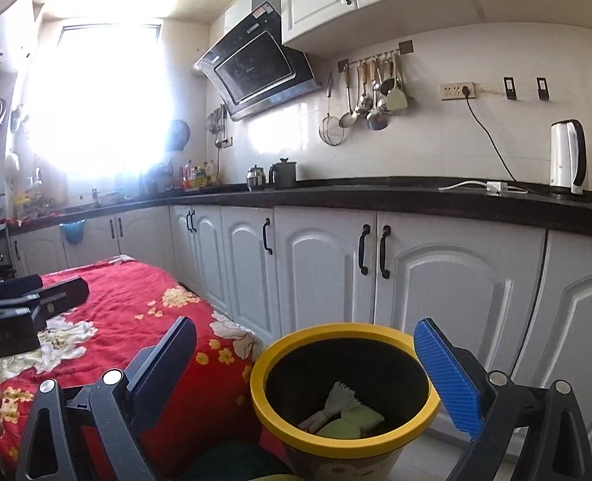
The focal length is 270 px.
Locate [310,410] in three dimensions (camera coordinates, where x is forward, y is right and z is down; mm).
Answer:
(450, 25, 330)

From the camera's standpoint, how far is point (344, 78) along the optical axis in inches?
47.38

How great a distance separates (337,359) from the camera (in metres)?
0.454

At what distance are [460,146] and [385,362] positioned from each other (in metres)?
0.890

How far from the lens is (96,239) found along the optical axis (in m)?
1.425

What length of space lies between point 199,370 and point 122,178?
7.391ft

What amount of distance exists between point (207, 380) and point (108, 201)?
2.119 metres

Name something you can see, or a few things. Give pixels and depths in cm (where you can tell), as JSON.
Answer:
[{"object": "black countertop", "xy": [395, 197], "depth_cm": 54.8}, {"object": "white kettle", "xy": [567, 155]}, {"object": "yellow-rimmed trash bin", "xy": [400, 428], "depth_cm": 22.3}]

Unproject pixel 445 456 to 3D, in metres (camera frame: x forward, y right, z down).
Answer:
(0.496, 0.428, 0.623)

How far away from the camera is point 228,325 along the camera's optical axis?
38.8cm

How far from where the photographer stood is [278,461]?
25.3cm

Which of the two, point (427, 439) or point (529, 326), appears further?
point (427, 439)

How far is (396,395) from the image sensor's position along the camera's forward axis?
393 mm

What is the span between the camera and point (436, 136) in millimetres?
943

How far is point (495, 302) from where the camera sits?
0.422 metres

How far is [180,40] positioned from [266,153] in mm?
1826

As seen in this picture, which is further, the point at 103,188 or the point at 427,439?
the point at 103,188
